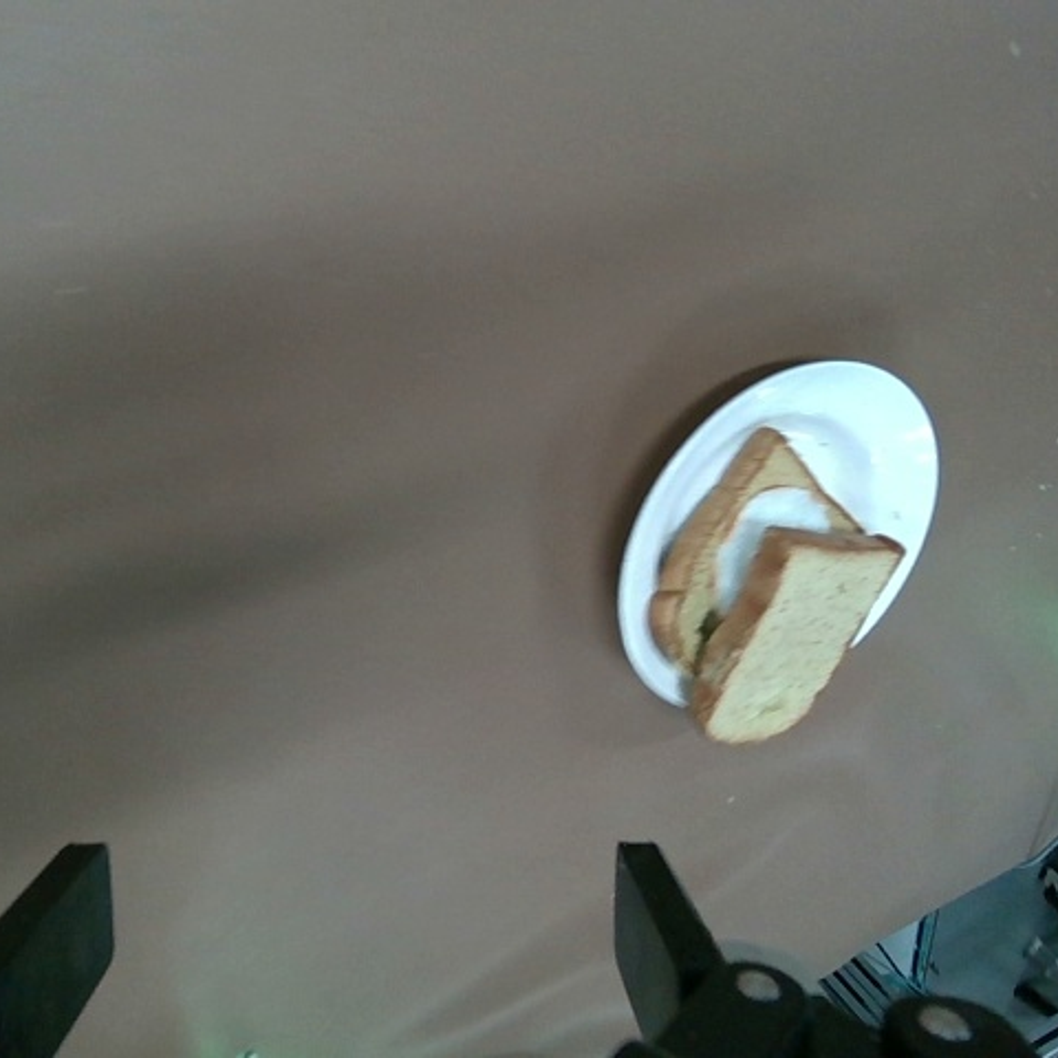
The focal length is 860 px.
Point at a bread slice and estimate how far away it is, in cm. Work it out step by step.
Location: (781, 640)
Edge pixels: (720, 739), (839, 536)
Apparent size = sqrt((839 - 720)**2 + (739 - 536)**2) = 235 px
Actual size ~ 13.8 cm
Distance = focal length * actual size / apparent size = 860 * 13.8 / 235 = 50.5 cm
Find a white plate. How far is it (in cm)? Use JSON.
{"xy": [856, 424], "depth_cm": 49.4}
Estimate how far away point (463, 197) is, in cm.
38.0
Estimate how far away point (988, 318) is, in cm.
52.8
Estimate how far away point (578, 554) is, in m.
0.488
